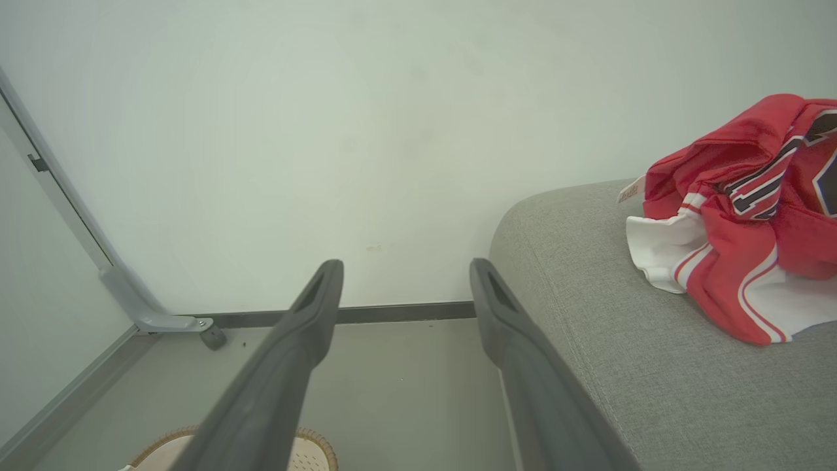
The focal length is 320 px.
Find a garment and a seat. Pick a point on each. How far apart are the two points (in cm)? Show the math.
Garment: pixel (739, 216), depth ≈ 21.4 cm
Seat: pixel (588, 314), depth ≈ 27.7 cm
Difference across the image ≈ 11.0 cm
Depth difference = 27.7 - 21.4 = 6.3 cm
Straight-line distance = √(difference across the image² + depth difference²) = √(11.0² + 6.3²) = 12.7 cm
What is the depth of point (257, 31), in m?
0.469
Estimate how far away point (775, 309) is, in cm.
21.5
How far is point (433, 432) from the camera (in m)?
0.542
